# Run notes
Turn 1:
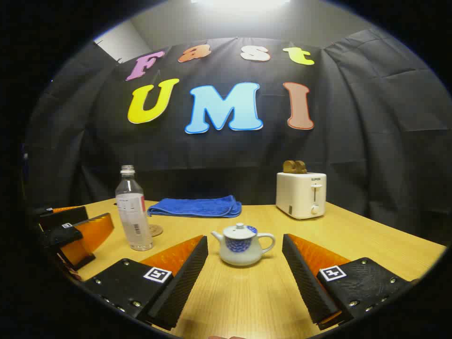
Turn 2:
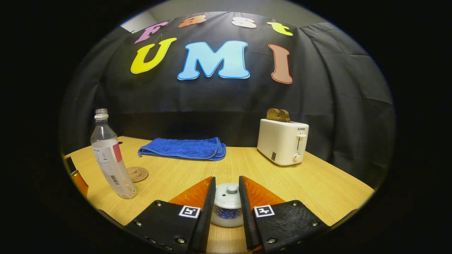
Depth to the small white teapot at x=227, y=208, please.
About 100 mm.
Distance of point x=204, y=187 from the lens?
About 114 mm.
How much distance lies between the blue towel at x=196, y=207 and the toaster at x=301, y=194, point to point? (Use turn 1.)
About 369 mm.
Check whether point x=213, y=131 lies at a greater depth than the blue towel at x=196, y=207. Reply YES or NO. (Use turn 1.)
YES.
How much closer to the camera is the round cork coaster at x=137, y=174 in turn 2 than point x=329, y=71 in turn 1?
393 mm.
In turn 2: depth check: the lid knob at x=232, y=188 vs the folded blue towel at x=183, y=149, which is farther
The folded blue towel.
